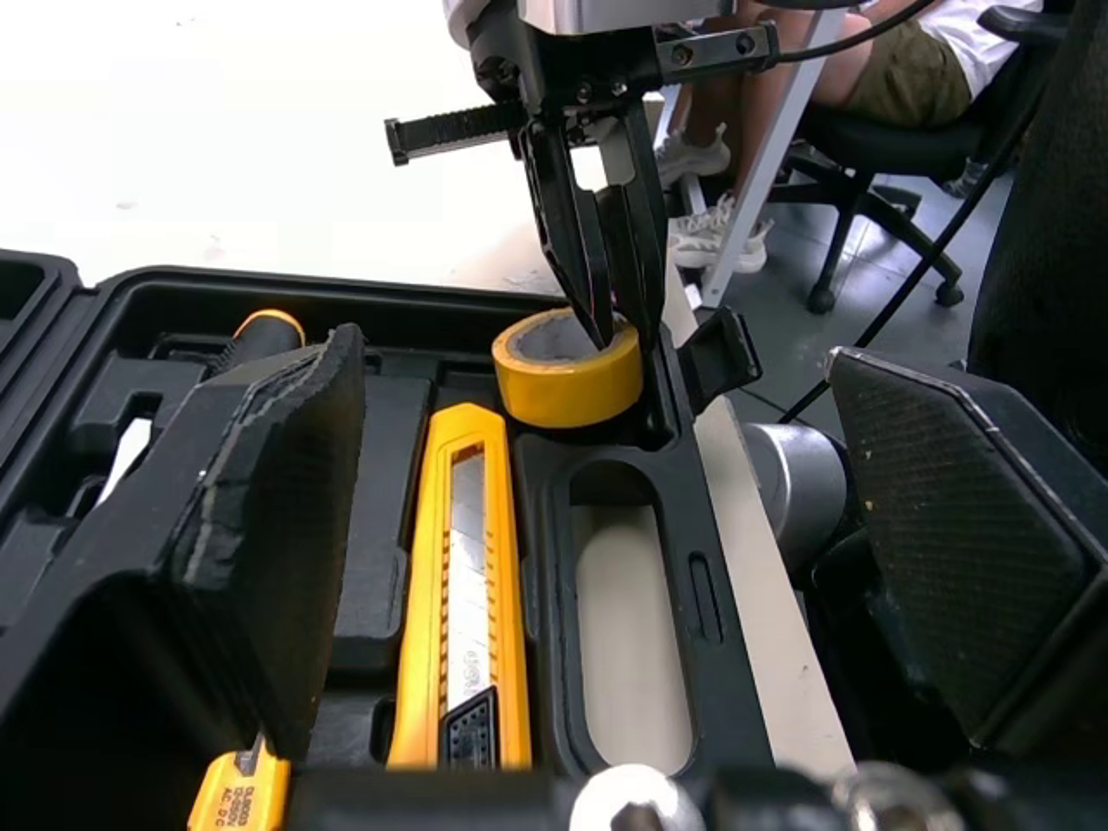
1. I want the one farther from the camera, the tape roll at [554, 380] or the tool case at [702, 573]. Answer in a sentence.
The tape roll, it's more distant.
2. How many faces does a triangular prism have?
A triangular prism has five faces.
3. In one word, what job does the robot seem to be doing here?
Packing
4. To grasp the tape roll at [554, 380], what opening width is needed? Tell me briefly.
Roughly 45 millimeters.
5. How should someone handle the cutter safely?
Hold it by its handle and keep the blade fully retracted whenever it isn't cutting.
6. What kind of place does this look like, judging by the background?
It looks like an indoor workspace, with a tiled floor and a person sitting near a wheeled chair.
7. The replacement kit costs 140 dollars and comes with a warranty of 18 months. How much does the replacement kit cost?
The replacement kit costs 140 dollars.
